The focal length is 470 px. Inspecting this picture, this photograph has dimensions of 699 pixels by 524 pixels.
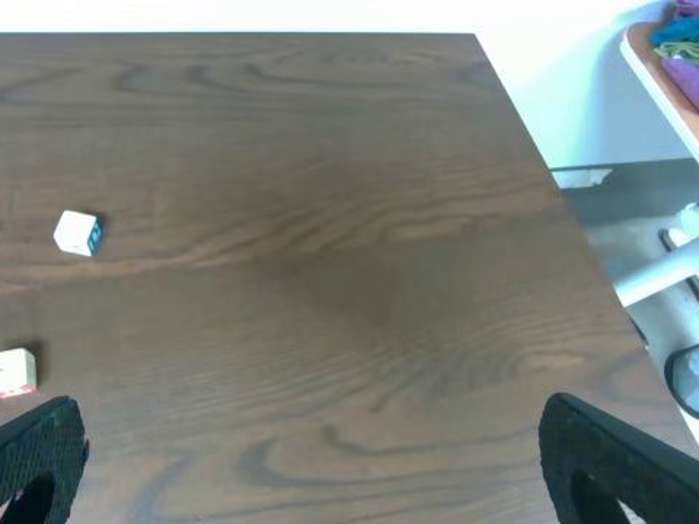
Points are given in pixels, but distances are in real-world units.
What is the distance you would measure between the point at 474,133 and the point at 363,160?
0.588 ft

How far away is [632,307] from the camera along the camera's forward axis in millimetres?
1749

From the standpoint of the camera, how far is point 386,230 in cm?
55.7

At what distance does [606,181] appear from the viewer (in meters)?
1.55

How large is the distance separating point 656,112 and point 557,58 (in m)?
0.48

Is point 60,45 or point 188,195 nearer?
point 188,195

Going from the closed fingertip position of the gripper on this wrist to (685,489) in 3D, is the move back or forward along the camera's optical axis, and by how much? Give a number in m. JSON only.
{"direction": "back", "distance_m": 0.031}

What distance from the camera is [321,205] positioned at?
0.55 metres

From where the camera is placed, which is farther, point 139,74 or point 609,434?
point 139,74

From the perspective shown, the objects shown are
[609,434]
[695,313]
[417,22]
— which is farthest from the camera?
[695,313]

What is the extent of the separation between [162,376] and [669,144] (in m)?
1.56

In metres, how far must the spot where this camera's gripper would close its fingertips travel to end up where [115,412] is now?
0.37

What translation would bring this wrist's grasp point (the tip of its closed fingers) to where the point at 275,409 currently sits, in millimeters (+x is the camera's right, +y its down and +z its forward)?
(-60, 103, 340)

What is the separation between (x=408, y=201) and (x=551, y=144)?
2.642ft

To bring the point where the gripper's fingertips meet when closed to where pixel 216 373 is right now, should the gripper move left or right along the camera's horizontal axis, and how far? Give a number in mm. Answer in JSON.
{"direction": "left", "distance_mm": 116}

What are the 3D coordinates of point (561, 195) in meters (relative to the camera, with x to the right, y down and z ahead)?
(0.282, -0.089, 0.662)

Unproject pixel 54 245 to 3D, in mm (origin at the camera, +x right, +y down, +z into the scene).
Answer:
(-292, -17, 440)

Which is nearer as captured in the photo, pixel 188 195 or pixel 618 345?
pixel 188 195

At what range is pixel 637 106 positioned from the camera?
3.899 ft

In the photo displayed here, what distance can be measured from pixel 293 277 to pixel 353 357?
0.339ft

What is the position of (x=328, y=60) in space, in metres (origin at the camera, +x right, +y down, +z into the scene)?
(-0.031, -0.283, 0.661)

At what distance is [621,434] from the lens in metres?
0.08

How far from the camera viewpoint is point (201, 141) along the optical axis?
1.777 feet

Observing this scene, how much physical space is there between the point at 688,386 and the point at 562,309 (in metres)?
1.35

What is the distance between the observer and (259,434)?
1.382 ft

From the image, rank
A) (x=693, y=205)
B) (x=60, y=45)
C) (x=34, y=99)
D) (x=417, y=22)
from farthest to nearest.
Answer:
(x=693, y=205) → (x=417, y=22) → (x=60, y=45) → (x=34, y=99)

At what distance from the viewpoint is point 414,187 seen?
0.60m
